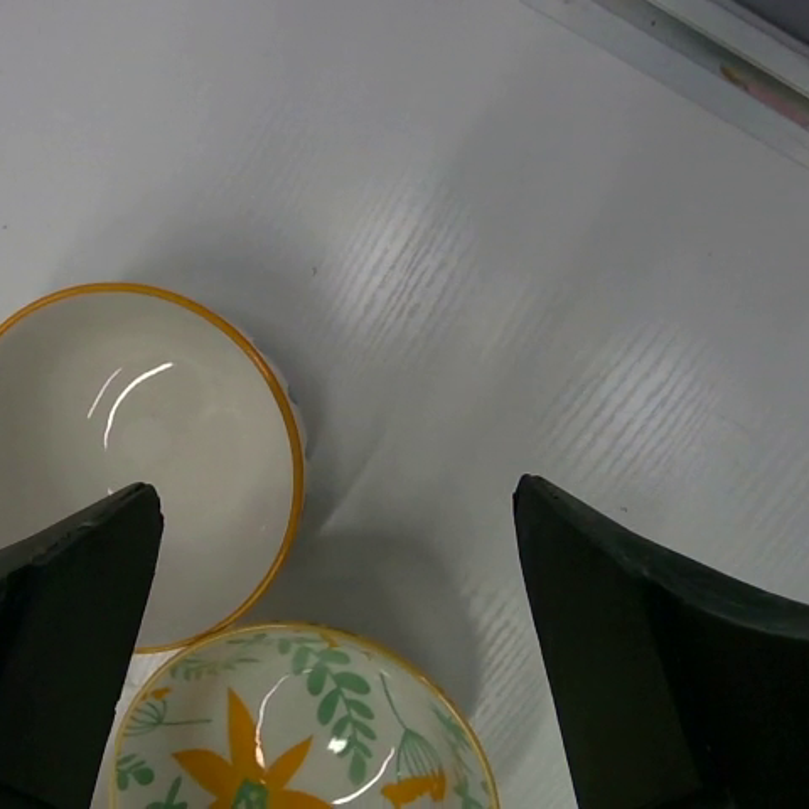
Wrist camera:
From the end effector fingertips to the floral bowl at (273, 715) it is 132 mm.
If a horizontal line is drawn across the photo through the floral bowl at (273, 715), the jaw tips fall above it.
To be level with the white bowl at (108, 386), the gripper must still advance 83 mm.
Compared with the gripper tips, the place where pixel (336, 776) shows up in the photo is lower.
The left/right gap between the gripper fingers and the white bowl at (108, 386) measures 87 mm to the left.
